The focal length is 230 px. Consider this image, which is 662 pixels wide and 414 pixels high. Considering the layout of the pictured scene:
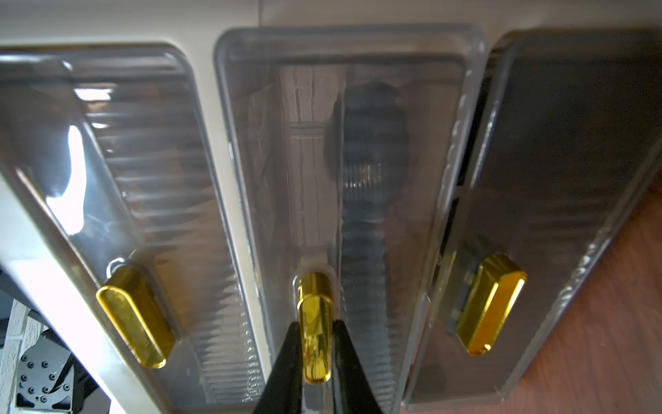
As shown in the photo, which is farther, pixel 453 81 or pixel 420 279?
pixel 420 279

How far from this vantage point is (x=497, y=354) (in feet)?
0.431

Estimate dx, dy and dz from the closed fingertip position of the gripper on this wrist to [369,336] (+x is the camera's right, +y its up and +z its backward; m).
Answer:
(0.023, -0.011, -0.019)

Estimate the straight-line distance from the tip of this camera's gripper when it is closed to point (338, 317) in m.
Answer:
0.014

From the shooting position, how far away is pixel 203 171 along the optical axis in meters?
0.077

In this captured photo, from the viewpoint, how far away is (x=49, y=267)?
8.9 cm

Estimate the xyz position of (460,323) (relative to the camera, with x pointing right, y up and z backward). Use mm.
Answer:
(64, -51, -106)

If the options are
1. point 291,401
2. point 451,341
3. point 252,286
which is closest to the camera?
point 291,401

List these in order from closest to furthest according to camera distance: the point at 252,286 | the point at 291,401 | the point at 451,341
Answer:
the point at 291,401, the point at 252,286, the point at 451,341

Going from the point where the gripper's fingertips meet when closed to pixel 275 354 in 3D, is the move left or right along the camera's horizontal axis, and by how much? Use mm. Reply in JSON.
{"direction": "left", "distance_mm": 23}

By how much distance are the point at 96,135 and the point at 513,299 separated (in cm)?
15.6

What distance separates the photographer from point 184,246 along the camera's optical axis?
0.089 metres

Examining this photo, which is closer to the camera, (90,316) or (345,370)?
(345,370)

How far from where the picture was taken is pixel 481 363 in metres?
0.134

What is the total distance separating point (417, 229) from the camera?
89 mm

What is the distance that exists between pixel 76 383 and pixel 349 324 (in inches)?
12.67

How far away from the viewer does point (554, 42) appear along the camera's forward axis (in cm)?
6.6

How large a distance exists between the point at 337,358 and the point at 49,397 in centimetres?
33.8

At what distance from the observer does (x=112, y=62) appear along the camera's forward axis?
62 mm

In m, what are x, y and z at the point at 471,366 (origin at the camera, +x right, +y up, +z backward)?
(0.087, -0.088, -0.135)

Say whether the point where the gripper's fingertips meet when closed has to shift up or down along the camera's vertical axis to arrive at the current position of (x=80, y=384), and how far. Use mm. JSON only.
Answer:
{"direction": "down", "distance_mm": 127}

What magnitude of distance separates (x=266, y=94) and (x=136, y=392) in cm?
16.2

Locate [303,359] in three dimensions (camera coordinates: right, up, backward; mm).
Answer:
(-6, -49, -79)

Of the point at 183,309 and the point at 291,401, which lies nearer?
the point at 291,401

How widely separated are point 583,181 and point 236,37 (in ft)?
0.418

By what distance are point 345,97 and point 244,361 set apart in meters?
0.127

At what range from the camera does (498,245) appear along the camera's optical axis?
97mm
